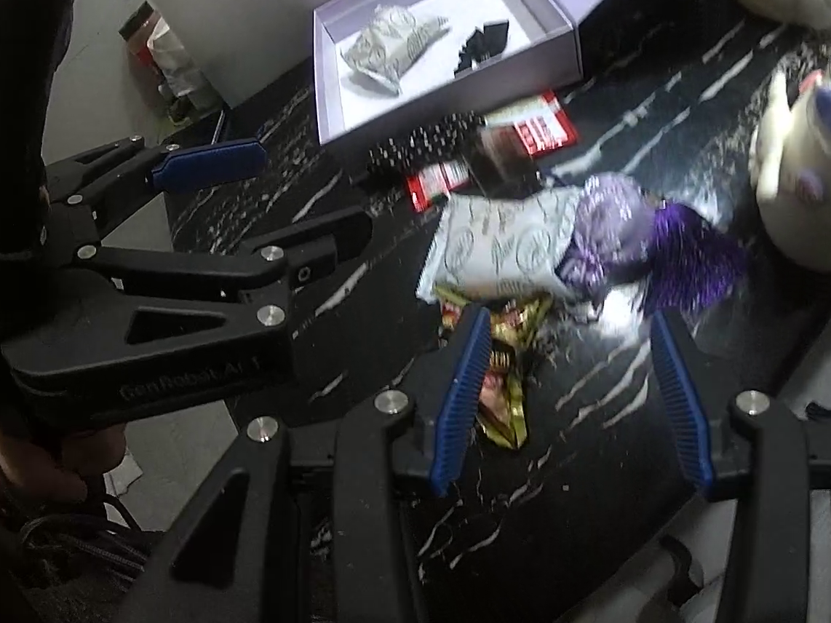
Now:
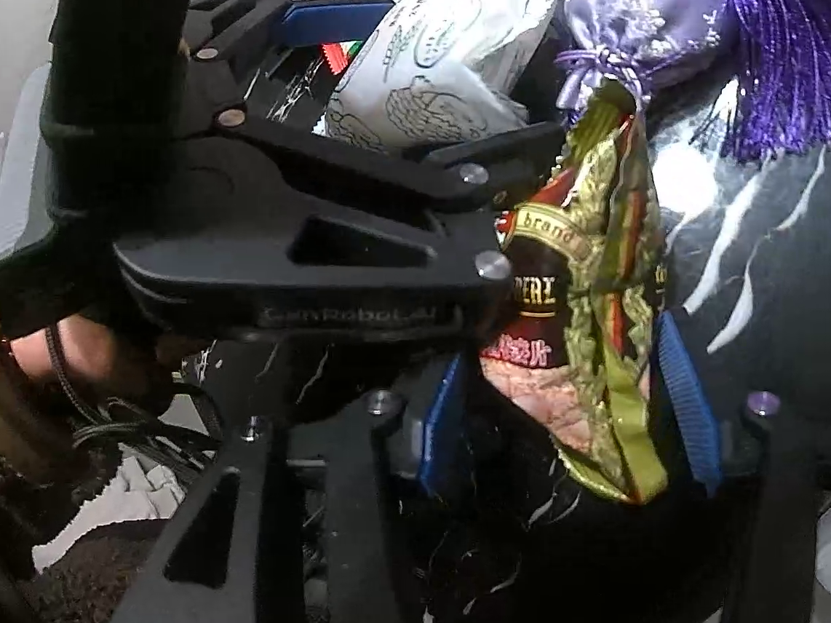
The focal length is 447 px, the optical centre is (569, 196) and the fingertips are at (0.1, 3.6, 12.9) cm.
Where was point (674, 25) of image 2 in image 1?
[625, 246]
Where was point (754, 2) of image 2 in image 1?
[667, 241]
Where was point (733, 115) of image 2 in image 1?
[646, 293]
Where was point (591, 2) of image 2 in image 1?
[588, 228]
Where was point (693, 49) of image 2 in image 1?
[631, 260]
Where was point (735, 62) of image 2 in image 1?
[653, 268]
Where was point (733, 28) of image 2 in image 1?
[654, 251]
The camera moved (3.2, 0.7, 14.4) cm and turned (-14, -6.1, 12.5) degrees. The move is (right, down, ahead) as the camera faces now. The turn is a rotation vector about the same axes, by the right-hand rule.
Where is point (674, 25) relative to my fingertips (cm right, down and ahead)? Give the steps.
Match in image 1: (625, 246)
Lens distortion: too large to triangulate
Estimated depth ≈ 12.3 cm
Right of the camera ≈ 3.1 cm
Down from the camera ≈ -5.1 cm
From the fingertips = (right, down, depth) - fingertips = (3.1, -5.1, 12.3) - (0.1, 3.6, 12.9) = (3.0, -8.7, -0.6) cm
Would closing now pinch that exact spot? no
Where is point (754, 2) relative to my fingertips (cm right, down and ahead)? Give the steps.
Match in image 1: (667, 241)
Lens distortion: too large to triangulate
Estimated depth ≈ 12.4 cm
Right of the camera ≈ 5.9 cm
Down from the camera ≈ -6.2 cm
From the fingertips = (right, down, depth) - fingertips = (5.9, -6.2, 12.4) - (0.1, 3.6, 12.9) = (5.8, -9.8, -0.5) cm
Would closing now pinch that exact spot? no
